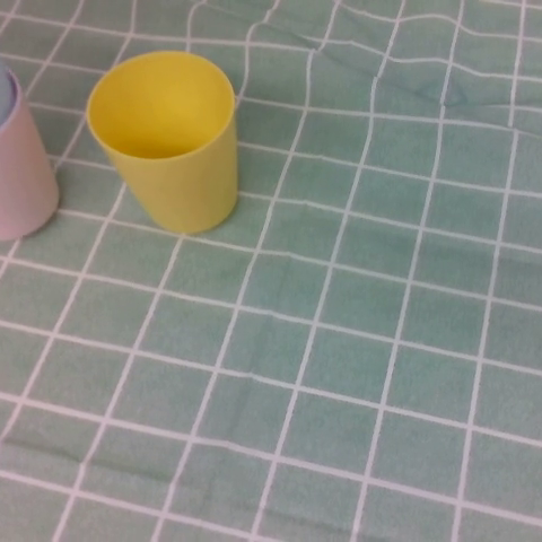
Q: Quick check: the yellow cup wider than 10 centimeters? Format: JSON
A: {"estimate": false}
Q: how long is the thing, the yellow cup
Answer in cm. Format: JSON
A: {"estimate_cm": 10.3}
